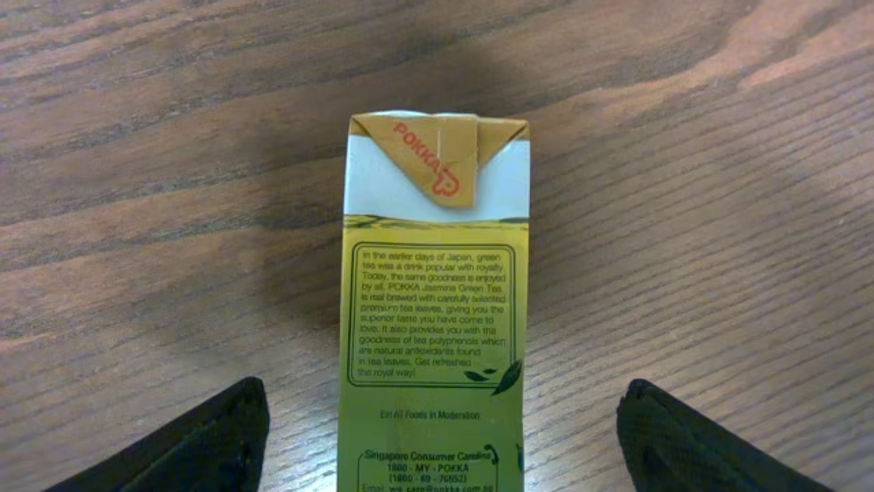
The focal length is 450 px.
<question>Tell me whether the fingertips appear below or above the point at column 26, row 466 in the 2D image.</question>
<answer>Above</answer>
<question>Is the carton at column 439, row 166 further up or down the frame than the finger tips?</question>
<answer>Up</answer>
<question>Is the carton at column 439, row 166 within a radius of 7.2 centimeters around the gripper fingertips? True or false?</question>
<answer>True</answer>
